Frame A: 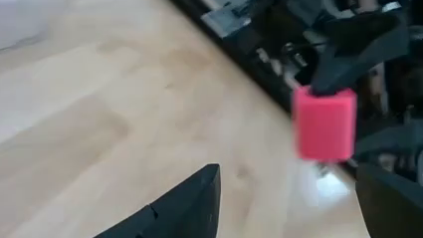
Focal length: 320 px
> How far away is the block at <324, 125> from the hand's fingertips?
Roughly 84 millimeters.
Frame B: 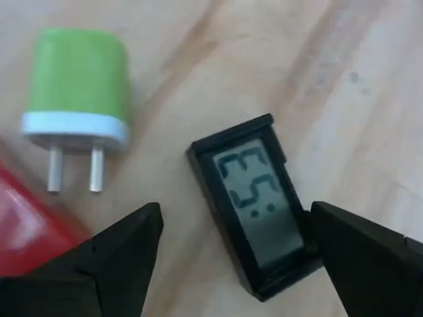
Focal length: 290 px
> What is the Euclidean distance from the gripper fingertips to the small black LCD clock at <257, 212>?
roughly 10 millimeters
